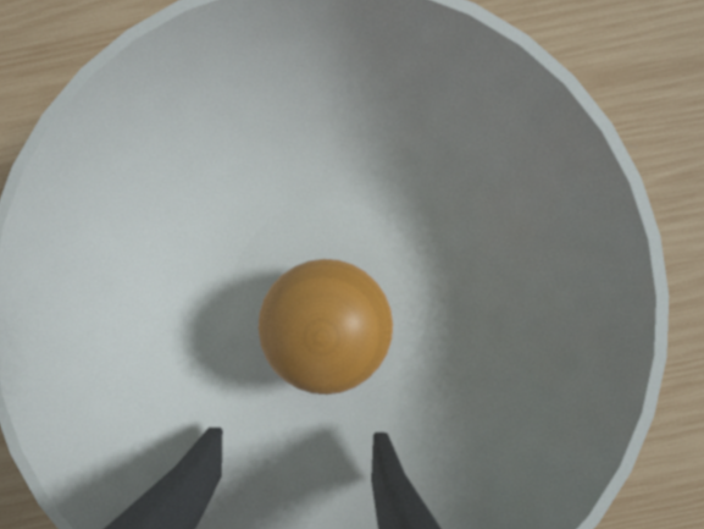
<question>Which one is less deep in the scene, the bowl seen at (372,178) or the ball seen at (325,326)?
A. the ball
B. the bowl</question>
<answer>A</answer>
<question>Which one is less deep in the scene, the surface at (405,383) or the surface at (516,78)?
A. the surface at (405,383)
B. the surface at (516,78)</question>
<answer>B</answer>
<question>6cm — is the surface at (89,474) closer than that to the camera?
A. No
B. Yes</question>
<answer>A</answer>
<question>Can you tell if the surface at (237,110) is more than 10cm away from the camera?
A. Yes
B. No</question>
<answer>A</answer>
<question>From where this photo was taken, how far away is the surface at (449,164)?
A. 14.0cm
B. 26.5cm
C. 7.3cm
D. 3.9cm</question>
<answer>A</answer>
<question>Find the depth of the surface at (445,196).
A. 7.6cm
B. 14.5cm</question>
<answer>B</answer>
